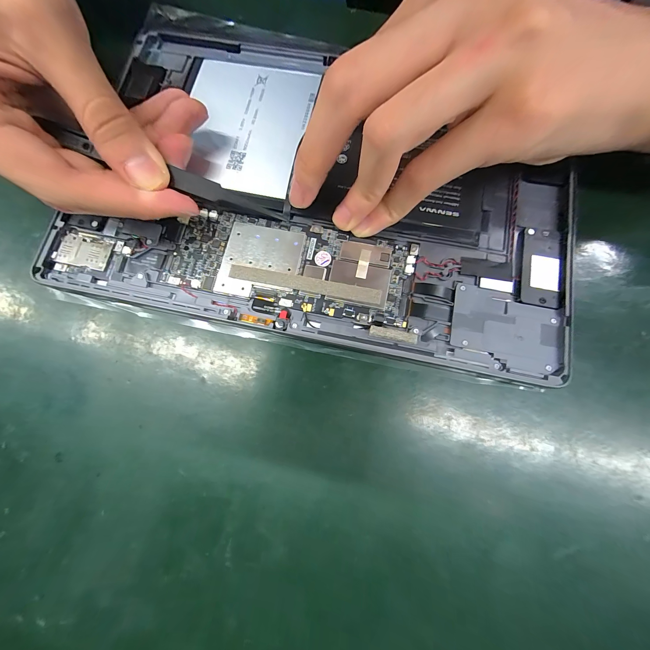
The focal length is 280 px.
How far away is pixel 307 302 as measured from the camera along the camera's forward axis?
0.448 ft

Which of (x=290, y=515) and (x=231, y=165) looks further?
(x=231, y=165)

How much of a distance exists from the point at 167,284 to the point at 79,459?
8.7 centimetres

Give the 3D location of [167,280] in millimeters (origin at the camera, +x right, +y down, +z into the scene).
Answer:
(-79, -22, 141)

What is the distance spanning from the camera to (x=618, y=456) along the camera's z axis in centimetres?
12.0

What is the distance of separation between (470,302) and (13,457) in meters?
0.220

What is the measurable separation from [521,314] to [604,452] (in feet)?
0.221

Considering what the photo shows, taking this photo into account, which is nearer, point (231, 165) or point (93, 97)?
point (93, 97)

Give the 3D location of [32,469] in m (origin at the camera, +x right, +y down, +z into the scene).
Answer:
(-0.130, 0.064, 0.124)

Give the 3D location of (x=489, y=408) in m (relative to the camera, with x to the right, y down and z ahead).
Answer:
(0.075, 0.038, 0.127)

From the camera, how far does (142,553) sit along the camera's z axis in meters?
0.114

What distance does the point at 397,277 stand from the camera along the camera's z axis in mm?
137

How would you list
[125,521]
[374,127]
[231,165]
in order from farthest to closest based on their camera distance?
[231,165] → [125,521] → [374,127]

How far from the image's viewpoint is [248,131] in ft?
0.516

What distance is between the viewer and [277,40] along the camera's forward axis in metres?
0.164

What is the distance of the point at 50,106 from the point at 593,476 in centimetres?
29.3

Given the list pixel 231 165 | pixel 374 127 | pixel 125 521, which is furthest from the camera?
pixel 231 165

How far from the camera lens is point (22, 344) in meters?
0.139

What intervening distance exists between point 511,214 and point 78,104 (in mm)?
196

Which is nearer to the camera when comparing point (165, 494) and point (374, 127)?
point (374, 127)

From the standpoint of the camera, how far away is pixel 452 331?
5.10 inches

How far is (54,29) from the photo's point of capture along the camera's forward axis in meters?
0.098

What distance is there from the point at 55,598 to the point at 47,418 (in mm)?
71
